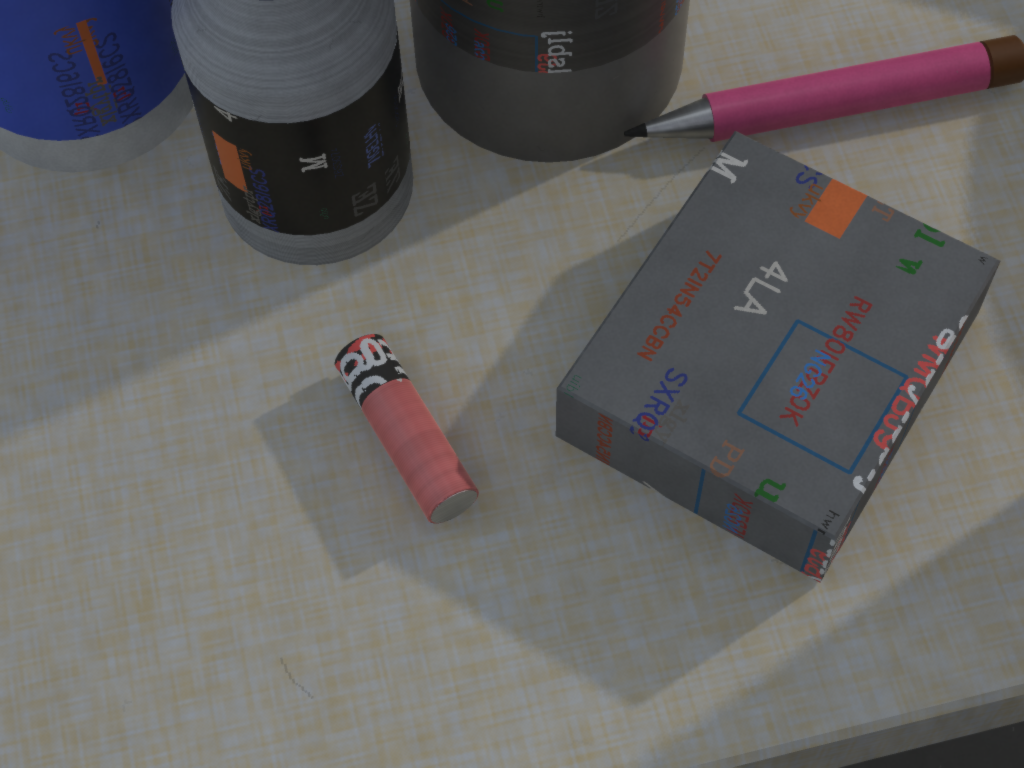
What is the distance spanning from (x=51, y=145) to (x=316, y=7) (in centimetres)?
11.3

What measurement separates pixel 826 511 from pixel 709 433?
3.3 cm

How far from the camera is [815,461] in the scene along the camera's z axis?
42.7 centimetres

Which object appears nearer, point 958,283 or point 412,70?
point 958,283

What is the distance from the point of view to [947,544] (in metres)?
0.446

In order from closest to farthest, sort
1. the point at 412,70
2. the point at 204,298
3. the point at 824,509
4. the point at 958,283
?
the point at 824,509 → the point at 958,283 → the point at 204,298 → the point at 412,70

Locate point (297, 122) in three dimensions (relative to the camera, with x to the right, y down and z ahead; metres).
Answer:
(-0.050, -0.061, 0.429)

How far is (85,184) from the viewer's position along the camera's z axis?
0.499 meters

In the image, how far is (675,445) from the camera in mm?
429

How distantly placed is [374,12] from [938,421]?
0.174 m

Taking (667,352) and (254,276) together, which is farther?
(254,276)

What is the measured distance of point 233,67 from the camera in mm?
418

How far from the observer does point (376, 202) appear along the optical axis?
472 mm

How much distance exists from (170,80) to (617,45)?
12.2cm

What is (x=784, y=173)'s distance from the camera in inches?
18.27

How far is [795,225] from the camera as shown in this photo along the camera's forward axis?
17.99 inches

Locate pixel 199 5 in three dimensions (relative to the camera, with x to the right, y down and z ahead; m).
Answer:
(-0.072, -0.087, 0.418)
